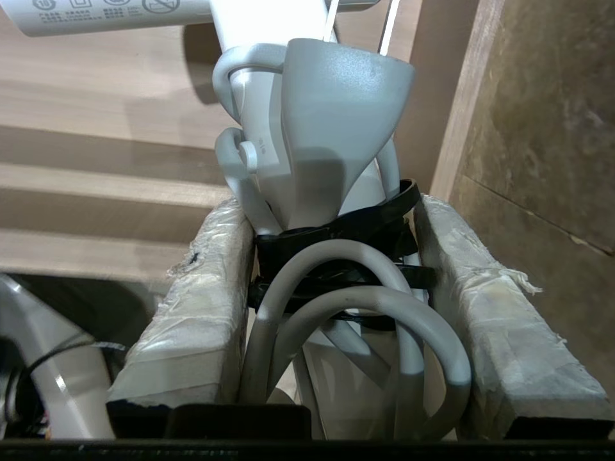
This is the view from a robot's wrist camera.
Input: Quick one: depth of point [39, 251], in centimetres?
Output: 24.4 centimetres
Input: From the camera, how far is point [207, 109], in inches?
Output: 15.9 inches
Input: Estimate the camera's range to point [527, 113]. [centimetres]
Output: 41.2 centimetres
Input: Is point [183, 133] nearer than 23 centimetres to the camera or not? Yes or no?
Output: no
